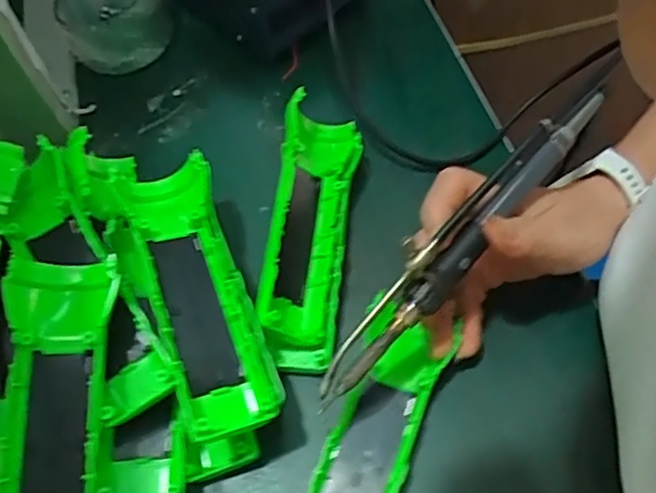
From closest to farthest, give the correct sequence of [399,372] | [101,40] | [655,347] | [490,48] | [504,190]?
[655,347] < [504,190] < [399,372] < [101,40] < [490,48]

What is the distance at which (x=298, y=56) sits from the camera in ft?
1.593

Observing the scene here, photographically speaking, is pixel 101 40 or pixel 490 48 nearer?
pixel 101 40

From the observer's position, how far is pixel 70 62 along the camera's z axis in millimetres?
494

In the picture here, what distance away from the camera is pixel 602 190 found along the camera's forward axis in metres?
0.355

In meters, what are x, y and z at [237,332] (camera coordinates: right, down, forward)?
(-0.048, 0.045, 0.326)

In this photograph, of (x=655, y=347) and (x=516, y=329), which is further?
(x=516, y=329)

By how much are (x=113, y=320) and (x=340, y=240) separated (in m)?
0.144

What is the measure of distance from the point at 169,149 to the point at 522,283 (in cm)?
27.3

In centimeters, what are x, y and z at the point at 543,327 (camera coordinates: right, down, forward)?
(12.9, 4.9, 37.0)

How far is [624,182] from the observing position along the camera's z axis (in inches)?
14.06

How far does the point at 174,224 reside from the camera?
36.3cm

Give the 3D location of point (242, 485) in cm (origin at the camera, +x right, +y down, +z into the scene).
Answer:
(-4.6, 12.9, 33.3)

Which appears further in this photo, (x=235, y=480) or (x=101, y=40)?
(x=101, y=40)

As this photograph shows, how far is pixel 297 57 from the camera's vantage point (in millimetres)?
481

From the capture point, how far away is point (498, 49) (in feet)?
2.464

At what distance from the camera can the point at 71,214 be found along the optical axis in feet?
1.139

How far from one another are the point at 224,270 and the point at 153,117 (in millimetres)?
187

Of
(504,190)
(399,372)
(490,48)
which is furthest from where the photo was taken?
(490,48)

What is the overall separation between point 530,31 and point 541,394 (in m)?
0.577

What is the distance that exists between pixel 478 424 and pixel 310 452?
9.5 centimetres

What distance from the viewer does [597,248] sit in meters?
0.332

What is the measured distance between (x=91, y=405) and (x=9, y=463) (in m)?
0.042
